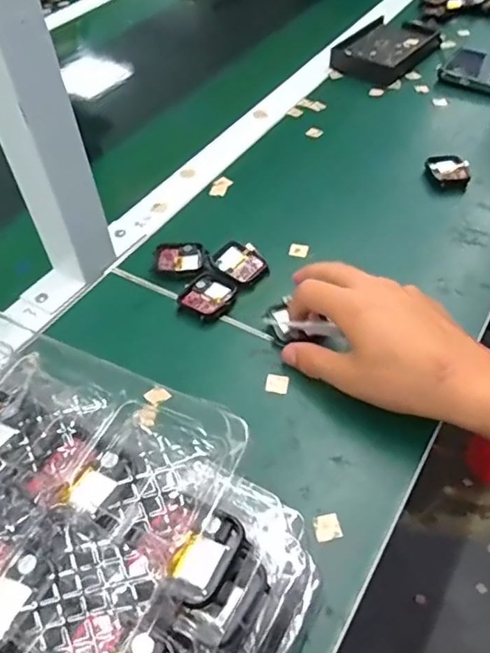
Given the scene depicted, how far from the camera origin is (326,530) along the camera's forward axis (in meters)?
0.319

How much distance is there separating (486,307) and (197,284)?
0.772 feet

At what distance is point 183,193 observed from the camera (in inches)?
21.62

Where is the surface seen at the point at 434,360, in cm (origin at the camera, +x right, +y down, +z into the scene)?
(11.3, 2.1, 32.4)

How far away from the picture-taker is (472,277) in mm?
456

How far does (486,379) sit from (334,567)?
14.1 cm

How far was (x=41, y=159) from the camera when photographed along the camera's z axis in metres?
0.383

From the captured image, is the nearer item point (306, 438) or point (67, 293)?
point (306, 438)

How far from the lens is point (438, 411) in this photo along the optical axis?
32.9 cm

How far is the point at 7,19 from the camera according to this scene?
330 mm

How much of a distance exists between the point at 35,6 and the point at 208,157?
0.870 ft

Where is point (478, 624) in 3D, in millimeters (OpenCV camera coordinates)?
(403, 515, 913)

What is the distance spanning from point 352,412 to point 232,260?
0.174 m

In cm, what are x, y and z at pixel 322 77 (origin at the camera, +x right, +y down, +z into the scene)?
(9.7, -31.3, 70.7)

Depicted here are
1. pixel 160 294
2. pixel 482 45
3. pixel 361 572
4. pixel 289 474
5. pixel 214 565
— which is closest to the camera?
pixel 214 565

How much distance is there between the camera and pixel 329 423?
368 mm

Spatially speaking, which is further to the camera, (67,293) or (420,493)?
(420,493)

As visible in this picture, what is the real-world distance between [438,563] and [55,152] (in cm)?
94.3

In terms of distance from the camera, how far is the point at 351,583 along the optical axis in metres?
0.299

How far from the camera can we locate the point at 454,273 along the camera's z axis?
460mm

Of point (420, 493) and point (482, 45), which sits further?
point (420, 493)

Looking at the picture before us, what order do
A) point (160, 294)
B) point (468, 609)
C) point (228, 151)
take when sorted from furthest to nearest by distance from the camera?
point (468, 609)
point (228, 151)
point (160, 294)

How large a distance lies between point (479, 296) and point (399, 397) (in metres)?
0.159
